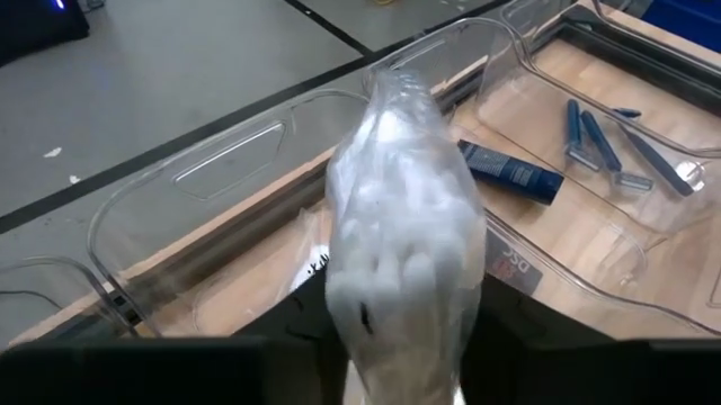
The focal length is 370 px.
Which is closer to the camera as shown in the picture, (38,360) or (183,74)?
(38,360)

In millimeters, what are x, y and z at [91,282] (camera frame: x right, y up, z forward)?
(-163, -47, 217)

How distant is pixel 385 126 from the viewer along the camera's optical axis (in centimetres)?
8.8

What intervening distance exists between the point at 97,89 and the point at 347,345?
6.556ft

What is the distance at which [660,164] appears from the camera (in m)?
0.373

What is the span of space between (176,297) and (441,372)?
0.738ft

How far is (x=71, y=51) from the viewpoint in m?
1.731

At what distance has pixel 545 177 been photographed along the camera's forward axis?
1.026 feet

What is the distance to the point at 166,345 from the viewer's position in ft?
0.115

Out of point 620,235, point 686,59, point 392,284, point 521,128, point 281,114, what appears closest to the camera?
point 392,284

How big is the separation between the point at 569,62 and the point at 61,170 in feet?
5.329

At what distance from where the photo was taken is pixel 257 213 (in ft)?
0.893

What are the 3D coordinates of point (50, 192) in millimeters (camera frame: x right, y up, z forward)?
(-1098, 45, 1264)

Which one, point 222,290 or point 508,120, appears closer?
point 222,290

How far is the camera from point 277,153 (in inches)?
9.35

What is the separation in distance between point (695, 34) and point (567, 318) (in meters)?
2.536

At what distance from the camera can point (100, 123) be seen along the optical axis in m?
1.483

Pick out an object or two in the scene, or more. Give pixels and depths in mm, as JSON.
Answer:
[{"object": "white crinkly packet", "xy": [402, 225], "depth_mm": 68}, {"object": "black tube", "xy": [509, 170], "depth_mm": 324}]
